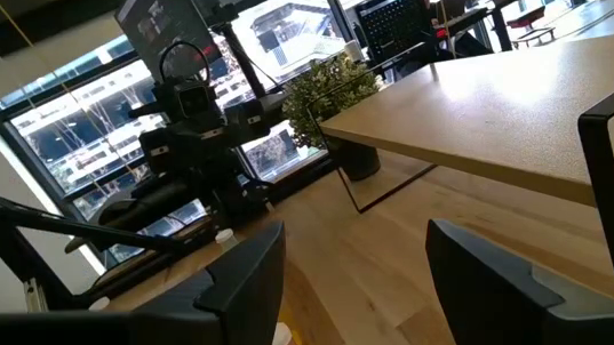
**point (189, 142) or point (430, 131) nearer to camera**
Point (430, 131)

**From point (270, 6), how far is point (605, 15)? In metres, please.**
About 3.109 m

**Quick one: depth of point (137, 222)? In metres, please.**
About 1.083 m

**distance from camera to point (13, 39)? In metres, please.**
About 2.744 m

